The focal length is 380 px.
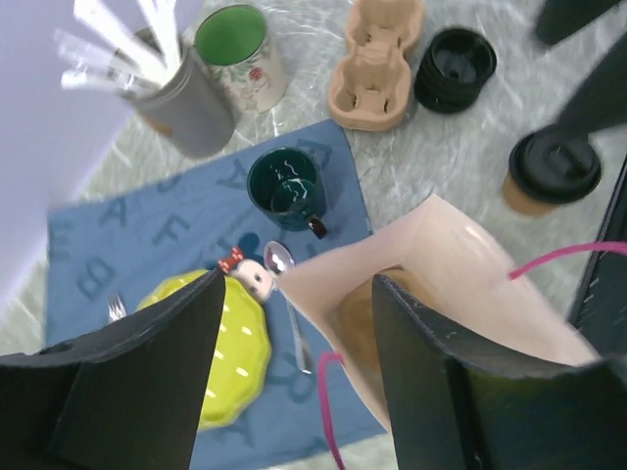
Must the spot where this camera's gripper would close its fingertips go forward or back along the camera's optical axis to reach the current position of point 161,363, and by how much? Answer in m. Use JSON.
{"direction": "back", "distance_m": 0.058}

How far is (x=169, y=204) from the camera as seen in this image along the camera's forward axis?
1.880 ft

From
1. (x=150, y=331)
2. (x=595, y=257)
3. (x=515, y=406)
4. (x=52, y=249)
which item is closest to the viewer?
(x=515, y=406)

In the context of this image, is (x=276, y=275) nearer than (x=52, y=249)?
Yes

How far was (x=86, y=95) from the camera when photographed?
56.8 centimetres

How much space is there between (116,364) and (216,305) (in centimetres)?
7.0

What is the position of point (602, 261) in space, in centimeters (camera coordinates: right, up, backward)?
(34.5, -2.9, -45.1)

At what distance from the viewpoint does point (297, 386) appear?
0.470 metres

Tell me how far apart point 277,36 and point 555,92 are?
428 millimetres

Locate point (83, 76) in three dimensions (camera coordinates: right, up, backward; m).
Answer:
(-0.249, 0.175, -0.413)

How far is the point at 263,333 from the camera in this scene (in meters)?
0.481

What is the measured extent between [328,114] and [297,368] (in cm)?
36.4

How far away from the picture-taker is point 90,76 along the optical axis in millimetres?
419

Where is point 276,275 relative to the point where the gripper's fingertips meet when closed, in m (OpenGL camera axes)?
(-0.041, -0.033, -0.358)

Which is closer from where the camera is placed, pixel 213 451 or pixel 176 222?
pixel 213 451

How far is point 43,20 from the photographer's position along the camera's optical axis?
47.8 cm

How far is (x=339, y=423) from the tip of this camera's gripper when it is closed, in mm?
365

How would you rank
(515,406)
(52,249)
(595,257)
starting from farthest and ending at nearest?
(52,249) → (595,257) → (515,406)

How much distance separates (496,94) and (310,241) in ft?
1.094

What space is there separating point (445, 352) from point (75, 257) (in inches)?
24.61

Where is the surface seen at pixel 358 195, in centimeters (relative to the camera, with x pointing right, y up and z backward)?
(6.3, 5.8, -52.6)

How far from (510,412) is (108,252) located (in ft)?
2.009

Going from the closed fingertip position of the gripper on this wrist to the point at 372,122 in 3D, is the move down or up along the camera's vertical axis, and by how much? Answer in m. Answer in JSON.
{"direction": "up", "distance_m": 0.165}

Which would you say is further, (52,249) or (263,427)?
(52,249)

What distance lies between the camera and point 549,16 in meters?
0.173

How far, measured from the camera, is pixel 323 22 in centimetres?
62.3

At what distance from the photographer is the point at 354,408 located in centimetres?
45.3
